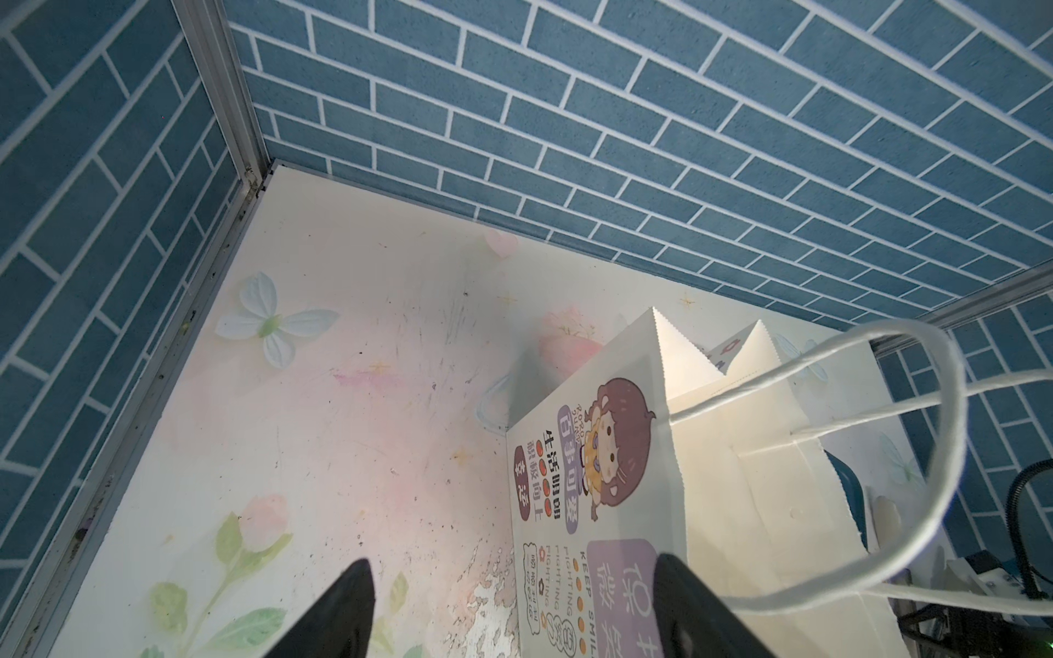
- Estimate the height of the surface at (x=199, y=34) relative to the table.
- 5.5 inches
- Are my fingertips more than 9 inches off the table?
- yes
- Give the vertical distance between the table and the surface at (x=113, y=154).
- 4.6 inches
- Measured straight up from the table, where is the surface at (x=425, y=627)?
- 0.0 inches
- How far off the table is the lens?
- 16.8 inches
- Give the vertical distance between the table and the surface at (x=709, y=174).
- 6.9 inches
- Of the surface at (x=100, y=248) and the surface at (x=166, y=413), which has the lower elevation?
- the surface at (x=166, y=413)
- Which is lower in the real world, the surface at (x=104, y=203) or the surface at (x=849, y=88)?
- the surface at (x=104, y=203)
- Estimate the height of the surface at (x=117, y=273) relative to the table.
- 1.8 inches
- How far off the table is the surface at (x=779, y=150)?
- 9.1 inches
